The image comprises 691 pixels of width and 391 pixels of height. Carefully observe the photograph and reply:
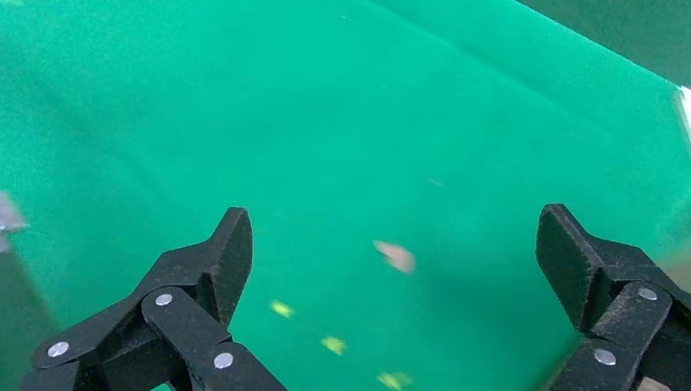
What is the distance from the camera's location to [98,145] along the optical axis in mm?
568

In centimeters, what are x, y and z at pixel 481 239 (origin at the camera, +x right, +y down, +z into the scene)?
(11.9, 3.9, 39.2)

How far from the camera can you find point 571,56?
40.4cm

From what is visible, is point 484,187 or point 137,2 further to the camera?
point 137,2

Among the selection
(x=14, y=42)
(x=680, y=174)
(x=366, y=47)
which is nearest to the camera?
(x=680, y=174)

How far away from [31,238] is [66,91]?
19.4 cm

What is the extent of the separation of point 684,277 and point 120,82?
63.1 centimetres

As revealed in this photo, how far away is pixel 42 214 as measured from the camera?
57.1cm

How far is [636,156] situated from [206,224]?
0.413m

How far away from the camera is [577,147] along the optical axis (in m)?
0.383

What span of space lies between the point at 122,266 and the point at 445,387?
368 millimetres

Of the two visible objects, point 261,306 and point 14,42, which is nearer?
point 261,306

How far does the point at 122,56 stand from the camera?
0.594m

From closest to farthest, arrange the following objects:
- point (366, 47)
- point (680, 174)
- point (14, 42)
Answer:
point (680, 174) < point (366, 47) < point (14, 42)

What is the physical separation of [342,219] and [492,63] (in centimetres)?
20.7

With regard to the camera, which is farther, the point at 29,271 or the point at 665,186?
the point at 29,271

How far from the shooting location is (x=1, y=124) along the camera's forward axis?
0.634 metres

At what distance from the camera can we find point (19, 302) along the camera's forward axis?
0.563m

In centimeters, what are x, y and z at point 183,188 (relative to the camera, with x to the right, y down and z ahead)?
(-17.9, -0.8, 51.3)

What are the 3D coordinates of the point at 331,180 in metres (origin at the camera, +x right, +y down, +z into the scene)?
(-0.013, -0.015, 0.455)

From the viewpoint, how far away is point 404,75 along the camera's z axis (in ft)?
1.494

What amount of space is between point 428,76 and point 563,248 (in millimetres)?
345

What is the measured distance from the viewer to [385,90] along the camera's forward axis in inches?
18.06
